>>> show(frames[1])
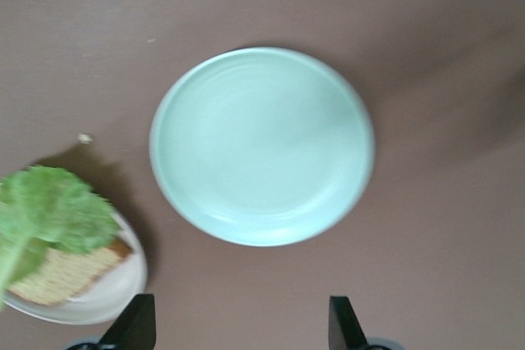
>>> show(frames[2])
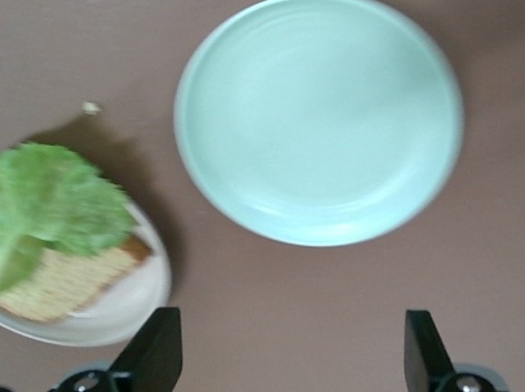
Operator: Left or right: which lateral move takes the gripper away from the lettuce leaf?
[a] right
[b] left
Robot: a
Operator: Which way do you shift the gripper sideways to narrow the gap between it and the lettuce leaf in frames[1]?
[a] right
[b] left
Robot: b
